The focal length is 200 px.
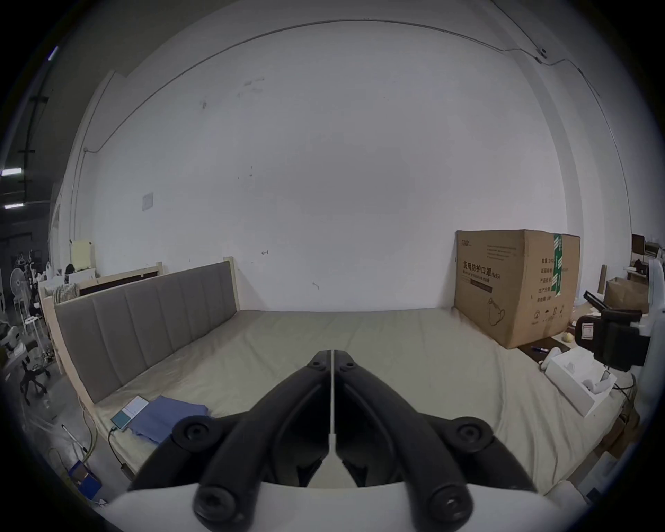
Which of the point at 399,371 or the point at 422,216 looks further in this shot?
the point at 422,216

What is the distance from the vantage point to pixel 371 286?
1215 mm

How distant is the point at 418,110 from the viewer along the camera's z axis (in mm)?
1003

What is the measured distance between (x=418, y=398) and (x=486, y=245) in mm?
778

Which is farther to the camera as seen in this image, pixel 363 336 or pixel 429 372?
pixel 363 336

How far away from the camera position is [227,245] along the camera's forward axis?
4.223ft

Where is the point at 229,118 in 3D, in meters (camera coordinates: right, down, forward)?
(-0.833, -1.201, 1.151)

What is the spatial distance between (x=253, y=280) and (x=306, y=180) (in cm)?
75.7

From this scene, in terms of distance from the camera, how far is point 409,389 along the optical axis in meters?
0.495

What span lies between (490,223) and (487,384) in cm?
110.1

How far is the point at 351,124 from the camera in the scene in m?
1.081

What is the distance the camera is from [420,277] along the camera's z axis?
3.846ft

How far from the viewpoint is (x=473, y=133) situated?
0.966 metres

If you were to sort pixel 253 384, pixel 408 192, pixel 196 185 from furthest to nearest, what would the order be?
pixel 196 185 > pixel 408 192 > pixel 253 384

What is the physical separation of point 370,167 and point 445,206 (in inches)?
21.20

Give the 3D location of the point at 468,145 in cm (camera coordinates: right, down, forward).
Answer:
(94.9, -84.9, 99.3)

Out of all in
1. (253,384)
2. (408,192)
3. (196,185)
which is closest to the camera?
(253,384)

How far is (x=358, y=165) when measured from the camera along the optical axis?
1120mm

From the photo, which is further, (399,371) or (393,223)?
(393,223)

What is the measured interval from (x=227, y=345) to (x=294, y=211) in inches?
34.08

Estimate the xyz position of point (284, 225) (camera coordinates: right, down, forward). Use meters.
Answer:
(-0.308, -0.264, 1.225)

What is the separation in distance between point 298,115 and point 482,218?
145.4 centimetres

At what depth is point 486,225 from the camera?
1.064 meters
